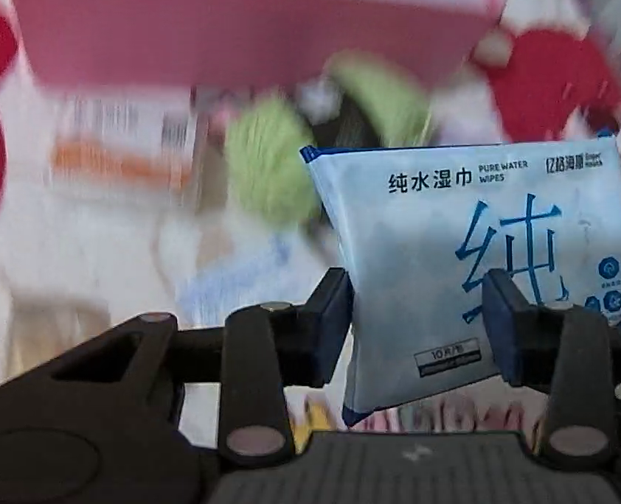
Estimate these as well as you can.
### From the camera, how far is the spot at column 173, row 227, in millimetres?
316 millimetres

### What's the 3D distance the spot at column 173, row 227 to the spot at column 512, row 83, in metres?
0.290 metres

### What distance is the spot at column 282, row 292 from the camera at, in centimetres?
29.6 centimetres

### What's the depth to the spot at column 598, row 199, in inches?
6.1 inches

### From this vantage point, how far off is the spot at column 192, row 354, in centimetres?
10.0 centimetres

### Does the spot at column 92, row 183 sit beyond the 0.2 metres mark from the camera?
yes

